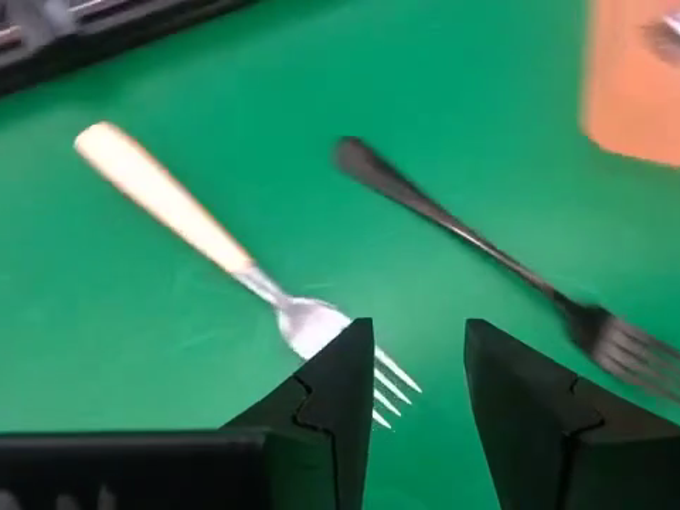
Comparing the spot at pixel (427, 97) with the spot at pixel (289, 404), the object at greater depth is the spot at pixel (427, 97).
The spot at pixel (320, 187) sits 9.3 inches from the camera.
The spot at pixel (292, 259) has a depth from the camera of 8.8 inches.
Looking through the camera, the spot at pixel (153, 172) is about 9.2 inches away.
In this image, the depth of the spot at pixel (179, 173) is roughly 9.5 inches.
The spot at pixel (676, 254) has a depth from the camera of 8.6 inches.
